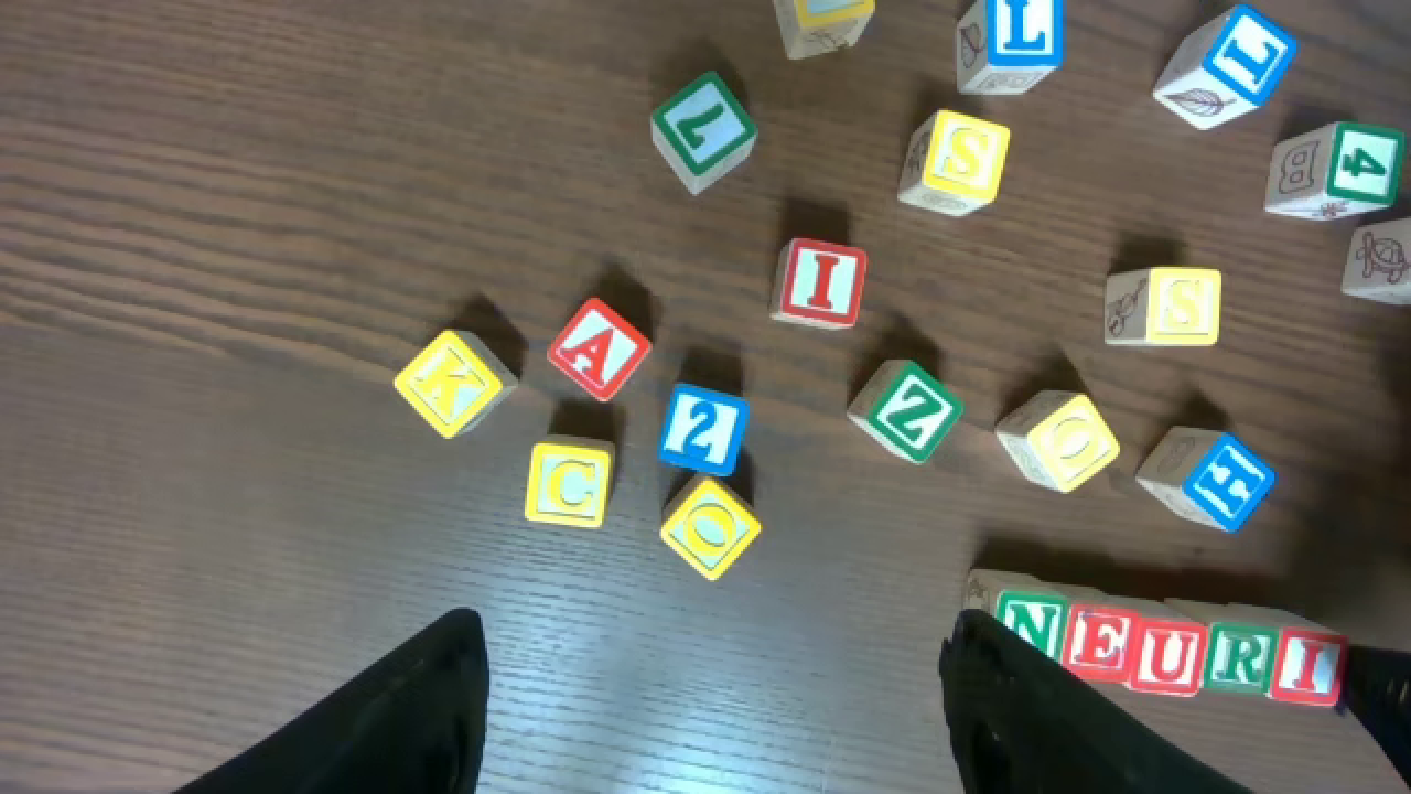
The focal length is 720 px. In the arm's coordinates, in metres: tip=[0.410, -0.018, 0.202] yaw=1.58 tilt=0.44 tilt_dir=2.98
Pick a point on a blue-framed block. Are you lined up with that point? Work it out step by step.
Blue-framed block: pixel (693, 455)
Where the gripper would land: (669, 466)
Gap right in the image ≈ 0.008 m
Gap up in the image ≈ 0.008 m
Image right, in the arm's axes = (cos(yaw), sin(yaw)) = (cos(1.58), sin(1.58)) = (-0.009, 1.000)
Image up, in the arm's axes = (-sin(yaw), cos(yaw)) = (-1.000, -0.009)
Move = gap right * image right + gap up * image up = 0.008 * (-0.009, 1.000) + 0.008 * (-1.000, -0.009) = (-0.008, 0.008) m
New position = tip + move = (0.410, -0.018) + (-0.008, 0.008) = (0.402, -0.010) m
Length of the move = sqrt((-0.008)^2 + 0.008^2) = 0.011 m
Lined up (within 0.02 m)? 0.011 < 0.02, so yes
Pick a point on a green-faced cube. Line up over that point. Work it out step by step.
Green-faced cube: pixel (702, 129)
Where the gripper would land: (669, 466)
Gap right in the image ≈ 0.010 m
Gap up in the image ≈ 0.130 m
Image right, in the arm's axes = (cos(yaw), sin(yaw)) = (cos(1.58), sin(1.58)) = (-0.009, 1.000)
Image up, in the arm's axes = (-sin(yaw), cos(yaw)) = (-1.000, -0.009)
Move = gap right * image right + gap up * image up = 0.010 * (-0.009, 1.000) + 0.130 * (-1.000, -0.009) = (-0.130, 0.009) m
New position = tip + move = (0.410, -0.018) + (-0.130, 0.009) = (0.280, -0.009) m
Length of the move = sqrt((-0.130)^2 + 0.009^2) = 0.130 m
Lined up already (within 0.02 m)? 0.130 >= 0.02, so no
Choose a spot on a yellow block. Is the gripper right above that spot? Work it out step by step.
Yellow block: pixel (713, 526)
Where the gripper would land: (669, 466)
Gap right in the image ≈ 0.016 m
Gap up in the image ≈ -0.020 m
Image right, in the arm's axes = (cos(yaw), sin(yaw)) = (cos(1.58), sin(1.58)) = (-0.009, 1.000)
Image up, in the arm's axes = (-sin(yaw), cos(yaw)) = (-1.000, -0.009)
Move = gap right * image right + gap up * image up = 0.016 * (-0.009, 1.000) + (-0.020) * (-1.000, -0.009) = (0.020, 0.016) m
New position = tip + move = (0.410, -0.018) + (0.020, 0.016) = (0.430, -0.002) m
Length of the move = sqrt(0.020^2 + 0.016^2) = 0.026 m
Lined up (within 0.02 m)? 0.026 >= 0.02, so no
